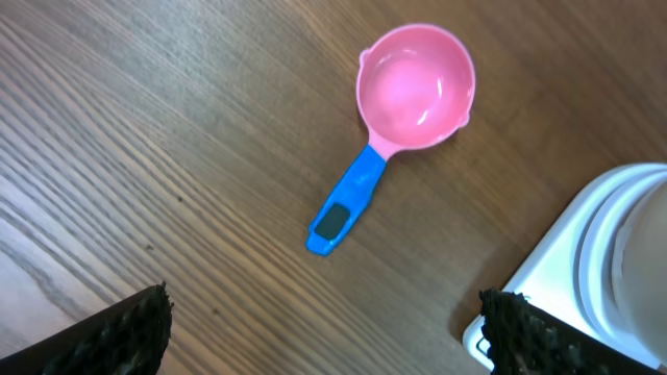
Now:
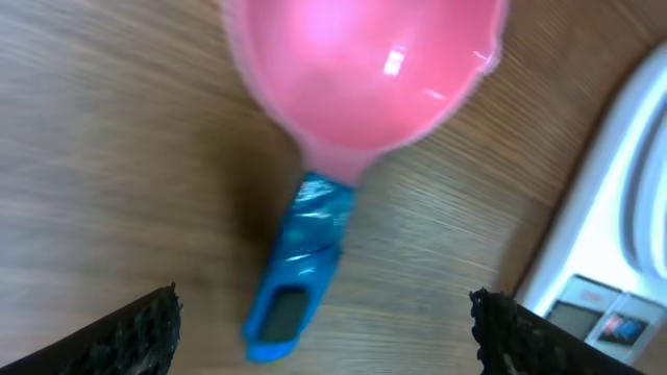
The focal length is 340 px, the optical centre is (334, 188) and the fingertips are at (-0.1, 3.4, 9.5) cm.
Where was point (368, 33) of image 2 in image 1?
[416, 103]
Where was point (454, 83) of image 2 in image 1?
[449, 132]
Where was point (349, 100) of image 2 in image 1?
[398, 129]
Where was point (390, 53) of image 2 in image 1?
[425, 116]
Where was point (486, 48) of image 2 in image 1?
[464, 117]
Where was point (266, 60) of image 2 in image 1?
[365, 98]
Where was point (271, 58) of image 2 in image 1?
[369, 100]
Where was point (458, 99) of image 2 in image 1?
[448, 138]
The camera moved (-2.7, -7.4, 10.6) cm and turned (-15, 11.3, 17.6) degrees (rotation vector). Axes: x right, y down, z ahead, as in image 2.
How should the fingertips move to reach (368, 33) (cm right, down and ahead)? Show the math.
In image 1: (416, 103)
Lens distortion: small
With the camera's turn undone = (416, 103) rotated by (15, -11.3, -17.6) degrees = (307, -10)
Shift in x = 307 − 368 = -61 px
Pixels from centre = 307 − 334 = -27 px
Depth = (focal length × move right − pixels from centre × move ahead) ÷ shift = (340 × (-2.7) − (-27) × 10.6) ÷ (-61) = (-918 − (-286.2)) ÷ (-61) = -631.8 ÷ (-61) = 10.4 cm
Right of the camera = (x − centre x) × depth ÷ focal length = (368 − 334) × 10.4 ÷ 340 = 1.0 cm
Down from the camera = (y − centre y) × depth ÷ focal length = (33 − 188) × 10.4 ÷ 340 = -4.7 cm
From the fingertips = (right, down, depth) − fingertips = (1.0, -4.7, 10.4) − (-0.1, 3.4, 9.5) = (1.1, -8.1, 0.9) cm
Between the fingers? no
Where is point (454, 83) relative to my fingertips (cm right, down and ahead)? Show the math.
In image 1: (449, 132)
Lens distortion: small
With the camera's turn undone = (449, 132) rotated by (15, -11.3, -17.6) degrees = (349, 15)
Shift in x = 349 − 454 = -105 px
Pixels from centre = 349 − 334 = 15 px
Depth = (focal length × move right − pixels from centre × move ahead) ÷ shift = (340 × (-2.7) − 15 × 10.6) ÷ (-105) = (-918 − 159) ÷ (-105) = -1077 ÷ (-105) = 10.3 cm
Right of the camera = (x − centre x) × depth ÷ focal length = (454 − 334) × 10.3 ÷ 340 = 3.6 cm
Down from the camera = (y − centre y) × depth ÷ focal length = (83 − 188) × 10.3 ÷ 340 = -3.2 cm
From the fingertips = (right, down, depth) − fingertips = (3.6, -3.2, 10.3) − (-0.1, 3.4, 9.5) = (3.7, -6.6, 0.8) cm
Between the fingers? no
